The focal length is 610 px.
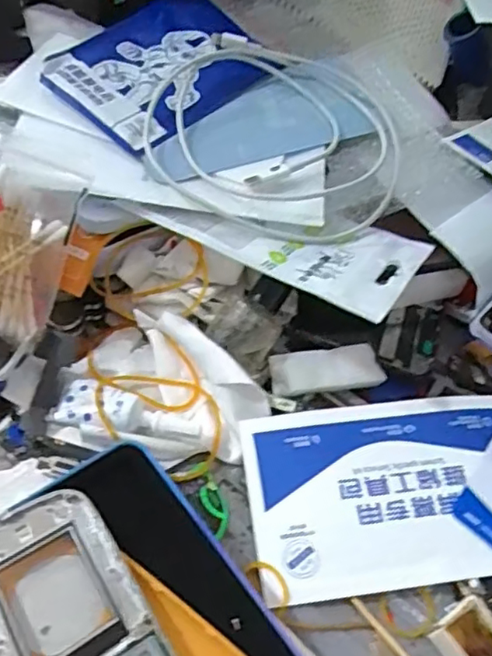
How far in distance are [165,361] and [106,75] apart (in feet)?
0.564

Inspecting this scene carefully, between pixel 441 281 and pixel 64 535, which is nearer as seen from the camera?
pixel 64 535

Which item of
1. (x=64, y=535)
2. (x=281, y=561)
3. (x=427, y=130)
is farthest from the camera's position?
(x=427, y=130)

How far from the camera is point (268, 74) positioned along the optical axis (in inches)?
14.91

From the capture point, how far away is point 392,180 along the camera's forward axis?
33.7cm

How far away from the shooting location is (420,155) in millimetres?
357

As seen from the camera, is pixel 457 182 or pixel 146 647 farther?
pixel 457 182

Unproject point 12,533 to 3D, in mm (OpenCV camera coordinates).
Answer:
(-89, 78, 233)

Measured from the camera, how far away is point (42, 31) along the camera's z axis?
1.322ft

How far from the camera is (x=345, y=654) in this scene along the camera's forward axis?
251 millimetres

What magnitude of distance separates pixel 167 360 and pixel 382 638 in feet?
0.518

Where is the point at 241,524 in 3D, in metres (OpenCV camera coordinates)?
(-0.002, 0.089, 0.278)

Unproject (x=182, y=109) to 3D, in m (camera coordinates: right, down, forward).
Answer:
(-0.037, -0.127, 0.347)

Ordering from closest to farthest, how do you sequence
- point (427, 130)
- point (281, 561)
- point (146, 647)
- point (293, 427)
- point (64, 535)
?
1. point (146, 647)
2. point (64, 535)
3. point (281, 561)
4. point (293, 427)
5. point (427, 130)

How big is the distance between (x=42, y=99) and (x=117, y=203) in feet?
0.279

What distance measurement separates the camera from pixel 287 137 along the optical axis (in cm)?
34.6

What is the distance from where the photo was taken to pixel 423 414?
0.982ft

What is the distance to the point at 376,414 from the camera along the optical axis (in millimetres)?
297

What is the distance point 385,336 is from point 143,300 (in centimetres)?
13.5

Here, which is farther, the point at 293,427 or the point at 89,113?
the point at 89,113

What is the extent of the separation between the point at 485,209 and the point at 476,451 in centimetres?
14.3

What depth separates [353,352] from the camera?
12.47 inches

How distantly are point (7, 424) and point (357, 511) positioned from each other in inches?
6.48
